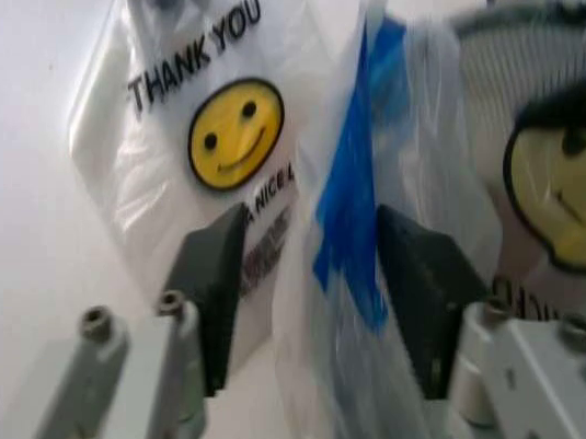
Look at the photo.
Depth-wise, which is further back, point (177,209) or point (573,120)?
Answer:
point (177,209)
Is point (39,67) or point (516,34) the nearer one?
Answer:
point (516,34)
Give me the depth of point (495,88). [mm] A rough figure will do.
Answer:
203 mm
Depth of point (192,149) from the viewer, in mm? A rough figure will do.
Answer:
394 mm
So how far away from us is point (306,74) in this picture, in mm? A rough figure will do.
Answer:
449 mm
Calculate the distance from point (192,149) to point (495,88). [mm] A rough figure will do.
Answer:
296 mm
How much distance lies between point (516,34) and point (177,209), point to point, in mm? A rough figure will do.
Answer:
321 mm
